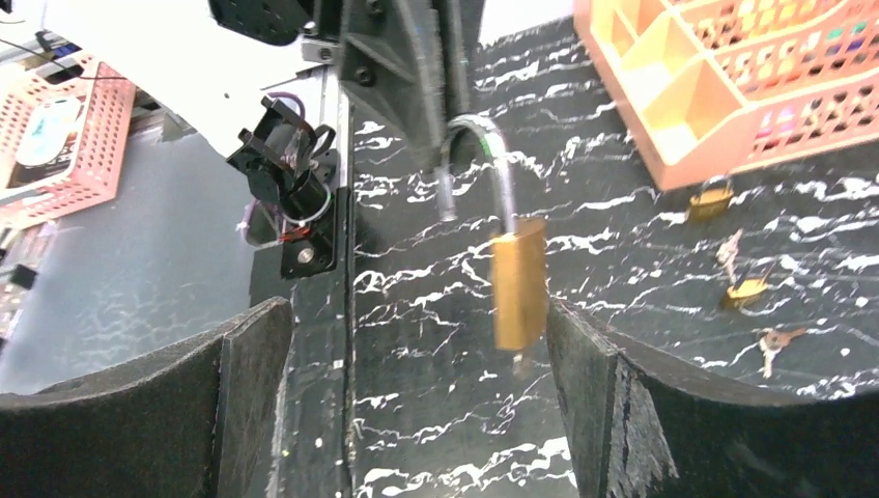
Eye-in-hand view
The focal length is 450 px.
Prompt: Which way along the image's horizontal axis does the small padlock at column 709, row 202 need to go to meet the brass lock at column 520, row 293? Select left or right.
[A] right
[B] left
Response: B

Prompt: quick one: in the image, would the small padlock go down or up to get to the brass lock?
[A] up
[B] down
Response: B

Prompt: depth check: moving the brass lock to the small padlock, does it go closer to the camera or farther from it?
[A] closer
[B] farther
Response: B

